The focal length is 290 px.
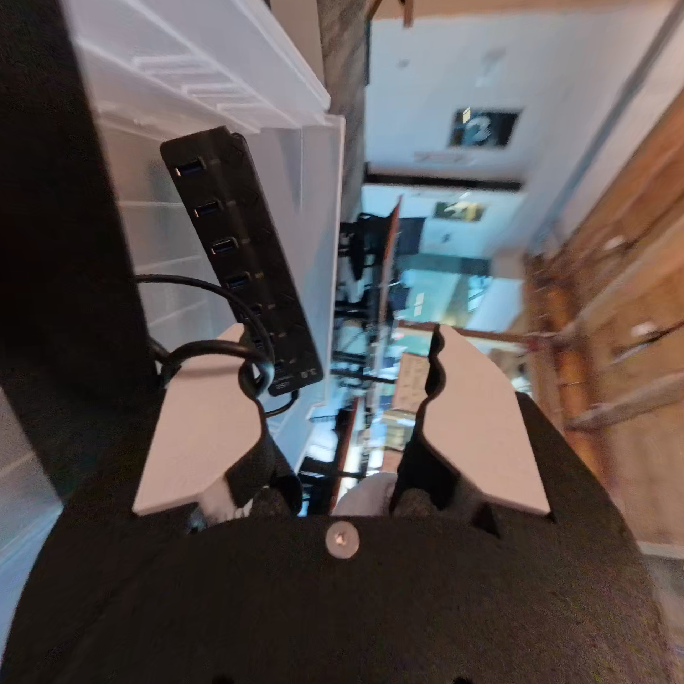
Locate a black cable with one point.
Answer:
(207, 348)

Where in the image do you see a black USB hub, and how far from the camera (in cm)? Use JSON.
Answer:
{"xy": [237, 252], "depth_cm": 18.0}

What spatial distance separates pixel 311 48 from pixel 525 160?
4.915 metres

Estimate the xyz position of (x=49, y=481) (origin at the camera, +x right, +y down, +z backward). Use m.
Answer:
(-0.139, 0.066, -0.136)

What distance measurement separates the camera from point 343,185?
343.4cm

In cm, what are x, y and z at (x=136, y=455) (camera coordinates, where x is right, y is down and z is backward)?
(-4.8, 2.7, -6.8)

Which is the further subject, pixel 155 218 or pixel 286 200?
pixel 286 200

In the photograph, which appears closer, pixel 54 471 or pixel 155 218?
pixel 54 471

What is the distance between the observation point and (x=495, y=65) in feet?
10.677

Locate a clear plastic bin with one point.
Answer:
[207, 85]

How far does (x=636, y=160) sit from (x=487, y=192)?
1548 millimetres

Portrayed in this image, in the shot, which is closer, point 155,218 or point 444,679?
point 444,679

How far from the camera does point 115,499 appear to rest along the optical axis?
0.059 metres

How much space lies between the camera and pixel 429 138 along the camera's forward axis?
157.59 inches

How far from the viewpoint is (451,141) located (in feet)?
13.060

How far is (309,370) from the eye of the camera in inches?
8.65

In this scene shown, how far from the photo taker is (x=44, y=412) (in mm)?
114

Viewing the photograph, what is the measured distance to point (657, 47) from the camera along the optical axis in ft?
9.129

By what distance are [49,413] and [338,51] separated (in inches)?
139.54

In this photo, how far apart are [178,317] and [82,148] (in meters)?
0.145
